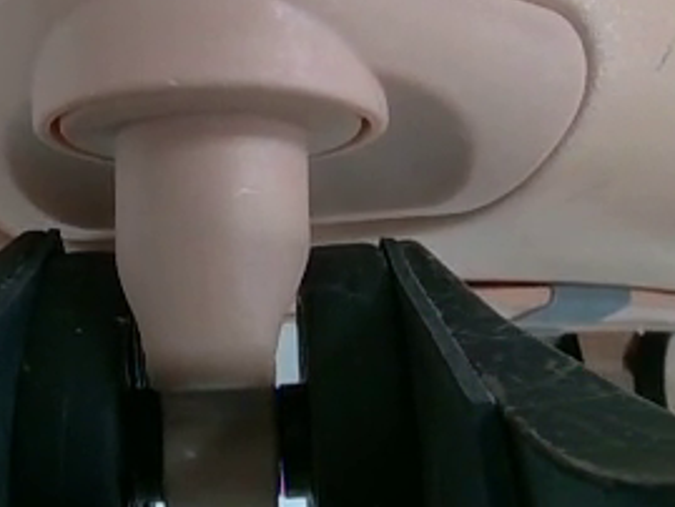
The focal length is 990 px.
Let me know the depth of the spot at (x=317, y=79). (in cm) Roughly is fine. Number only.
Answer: 11
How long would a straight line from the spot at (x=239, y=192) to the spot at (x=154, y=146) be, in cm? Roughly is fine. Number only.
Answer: 1
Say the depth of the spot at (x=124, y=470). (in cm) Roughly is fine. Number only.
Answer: 11
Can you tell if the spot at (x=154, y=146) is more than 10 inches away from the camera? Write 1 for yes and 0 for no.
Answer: 0
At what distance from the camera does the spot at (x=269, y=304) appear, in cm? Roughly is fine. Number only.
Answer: 12
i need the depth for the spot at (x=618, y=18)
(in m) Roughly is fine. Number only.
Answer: 0.13
